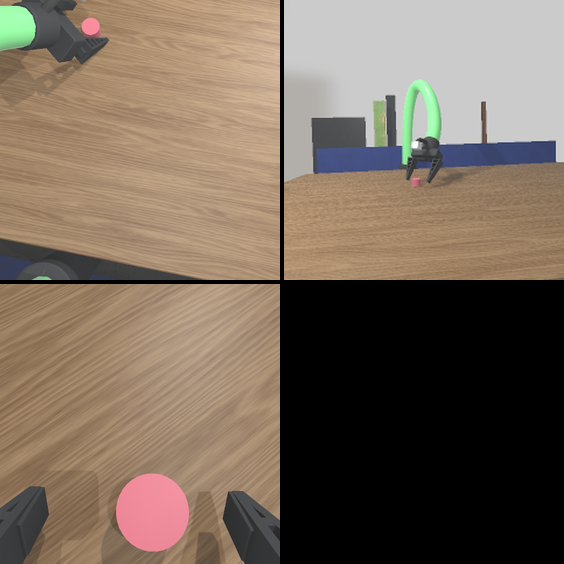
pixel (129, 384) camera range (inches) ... 5
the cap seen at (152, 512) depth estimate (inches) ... 3
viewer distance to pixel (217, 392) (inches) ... 5
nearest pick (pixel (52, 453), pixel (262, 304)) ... pixel (52, 453)
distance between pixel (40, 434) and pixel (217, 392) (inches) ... 4
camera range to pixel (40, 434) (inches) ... 5
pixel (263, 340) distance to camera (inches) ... 5
